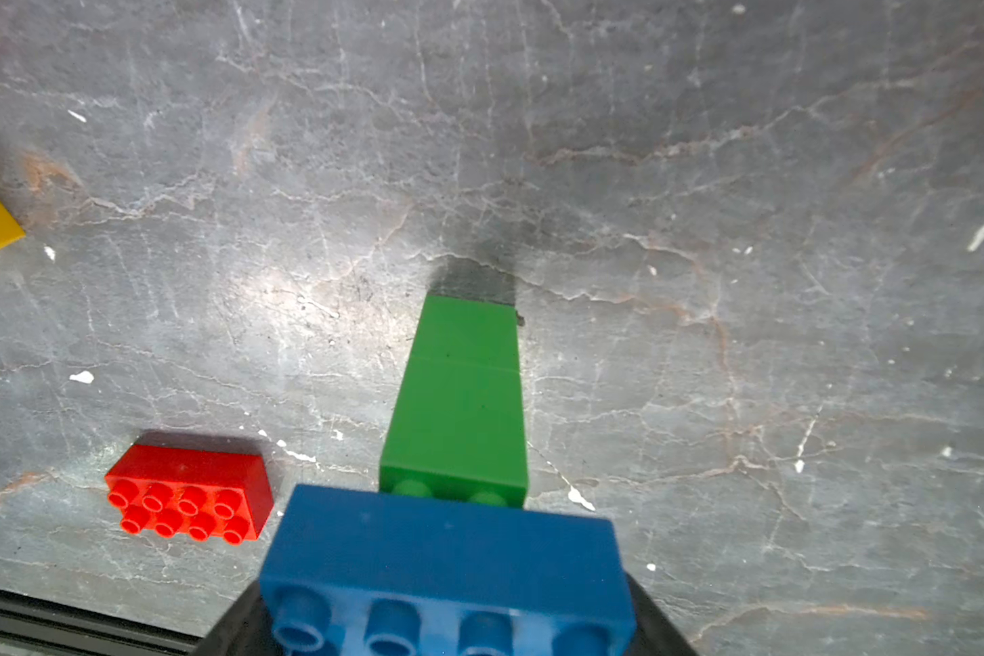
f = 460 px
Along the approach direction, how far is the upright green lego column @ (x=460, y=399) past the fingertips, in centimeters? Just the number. 3.3
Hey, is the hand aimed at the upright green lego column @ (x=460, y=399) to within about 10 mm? No.
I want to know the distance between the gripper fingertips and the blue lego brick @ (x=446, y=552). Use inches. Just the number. 0.8
